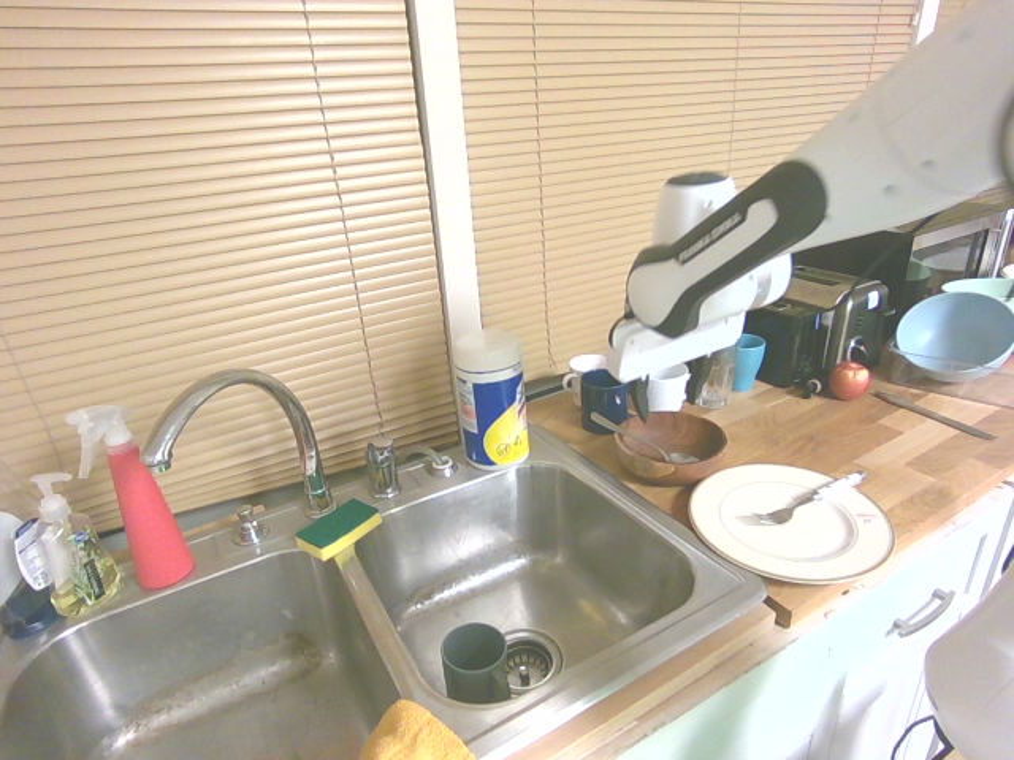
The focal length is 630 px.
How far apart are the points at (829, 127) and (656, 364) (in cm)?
39.7
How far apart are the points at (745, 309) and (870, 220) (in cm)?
19.9
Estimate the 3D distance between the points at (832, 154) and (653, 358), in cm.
38.6
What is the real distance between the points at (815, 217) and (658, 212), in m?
0.264
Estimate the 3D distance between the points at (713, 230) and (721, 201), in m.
0.145
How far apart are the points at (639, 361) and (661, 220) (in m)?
0.185
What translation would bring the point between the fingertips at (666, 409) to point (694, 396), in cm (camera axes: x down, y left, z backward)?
-1.9, -4.0, 0.7
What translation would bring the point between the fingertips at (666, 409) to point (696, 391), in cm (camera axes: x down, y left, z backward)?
-2.6, -4.0, 1.4
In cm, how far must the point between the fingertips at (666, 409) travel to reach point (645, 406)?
5.6
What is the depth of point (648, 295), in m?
0.639
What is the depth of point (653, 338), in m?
0.802
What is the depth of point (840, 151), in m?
0.464
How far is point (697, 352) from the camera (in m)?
0.850
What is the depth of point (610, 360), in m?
0.819
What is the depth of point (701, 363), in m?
0.877
